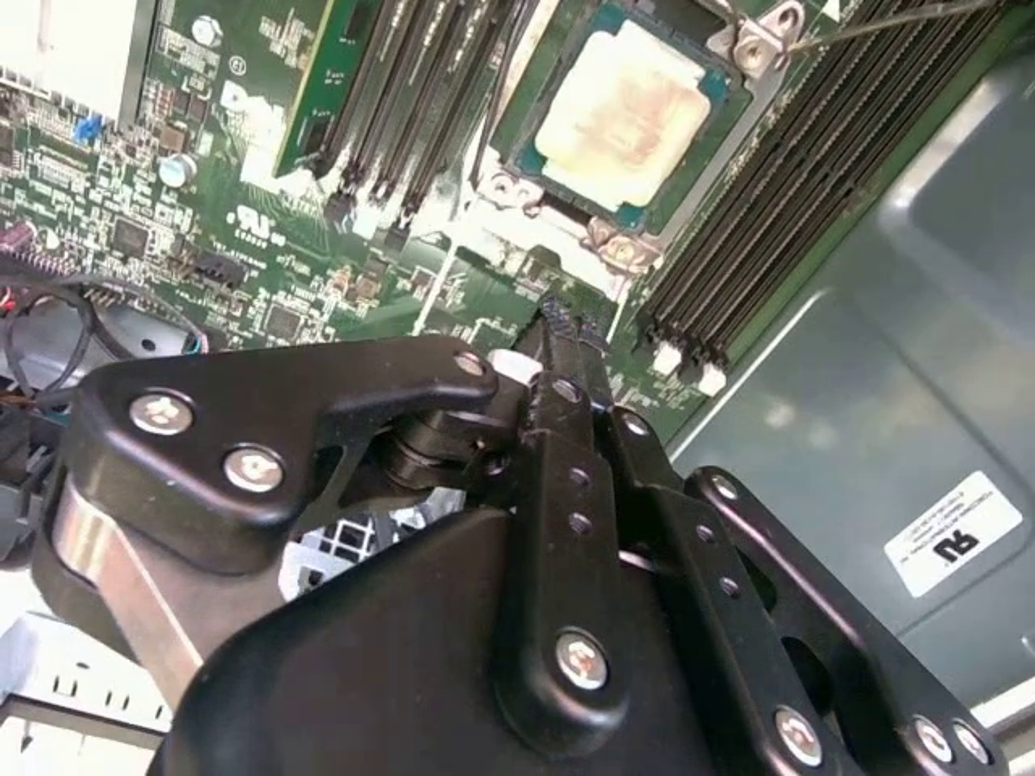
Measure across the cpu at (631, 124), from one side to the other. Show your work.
Actual size ≈ 4.3 cm
Edges: (563, 82), (683, 156)
Size in pixels = √((683 - 563)² + (156 - 82)²) = 141 px
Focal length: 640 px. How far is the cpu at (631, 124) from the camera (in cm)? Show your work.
Distance = focal length · actual size / size in pixels = 640 · 4.3 / 141 = 19.5 cm
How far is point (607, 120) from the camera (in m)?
0.193
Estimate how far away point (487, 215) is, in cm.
21.0
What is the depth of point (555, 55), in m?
0.189
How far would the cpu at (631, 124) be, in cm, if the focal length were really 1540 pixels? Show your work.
Distance = focal length · actual size / size in pixels = 1540 · 4.3 / 141 = 47.0 cm
